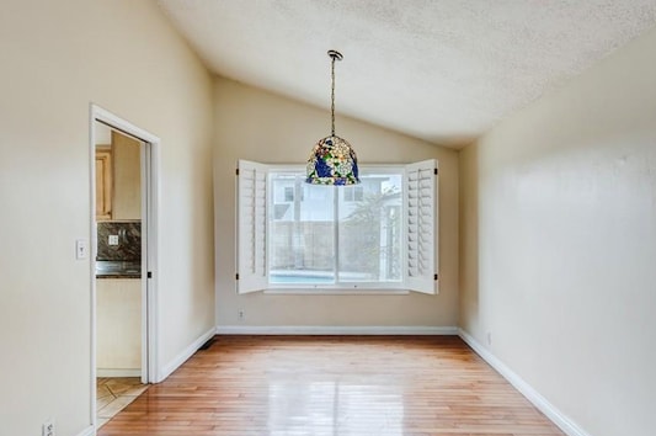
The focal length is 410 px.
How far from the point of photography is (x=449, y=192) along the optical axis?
16.6 ft

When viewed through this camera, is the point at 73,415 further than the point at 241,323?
No

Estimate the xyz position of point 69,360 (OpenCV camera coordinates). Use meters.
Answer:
(-1.50, 0.83, 2.42)

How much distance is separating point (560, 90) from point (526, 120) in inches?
19.6

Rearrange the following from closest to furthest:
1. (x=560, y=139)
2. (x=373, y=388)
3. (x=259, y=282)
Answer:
(x=560, y=139)
(x=373, y=388)
(x=259, y=282)

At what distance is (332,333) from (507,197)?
8.78 ft

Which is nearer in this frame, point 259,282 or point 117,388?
point 117,388

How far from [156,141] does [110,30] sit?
37.0 inches

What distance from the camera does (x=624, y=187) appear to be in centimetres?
211

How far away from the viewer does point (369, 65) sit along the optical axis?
342 cm

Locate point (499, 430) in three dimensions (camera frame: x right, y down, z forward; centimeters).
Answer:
(115, 142, 267)

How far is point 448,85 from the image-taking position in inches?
131

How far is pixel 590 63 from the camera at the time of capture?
7.96ft

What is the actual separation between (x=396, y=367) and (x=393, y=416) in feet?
3.37

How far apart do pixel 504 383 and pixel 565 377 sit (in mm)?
898

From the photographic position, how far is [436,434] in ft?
8.61

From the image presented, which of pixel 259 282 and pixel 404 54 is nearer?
pixel 404 54

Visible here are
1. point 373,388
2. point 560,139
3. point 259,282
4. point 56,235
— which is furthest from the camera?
point 259,282

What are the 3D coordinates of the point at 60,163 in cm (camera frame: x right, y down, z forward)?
(-151, -31, 238)

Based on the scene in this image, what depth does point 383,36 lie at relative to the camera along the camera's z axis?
2875 millimetres

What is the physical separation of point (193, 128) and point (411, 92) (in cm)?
237

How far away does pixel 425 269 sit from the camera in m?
4.70

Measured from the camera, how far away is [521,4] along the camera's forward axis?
2.11 meters
